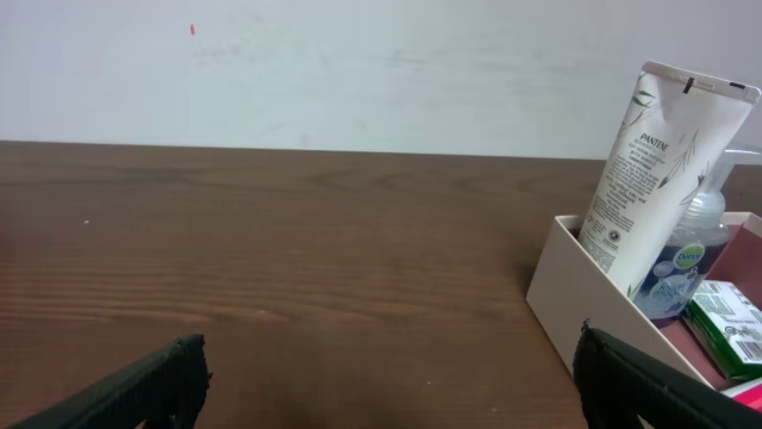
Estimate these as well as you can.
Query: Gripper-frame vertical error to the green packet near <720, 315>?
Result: Down: 0.137 metres
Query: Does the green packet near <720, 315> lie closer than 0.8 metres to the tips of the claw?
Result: Yes
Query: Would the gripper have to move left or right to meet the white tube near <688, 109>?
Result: Right
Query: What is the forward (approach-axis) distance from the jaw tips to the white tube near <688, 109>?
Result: 0.148 metres
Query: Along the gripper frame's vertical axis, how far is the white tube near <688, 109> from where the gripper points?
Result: Up: 0.031 metres
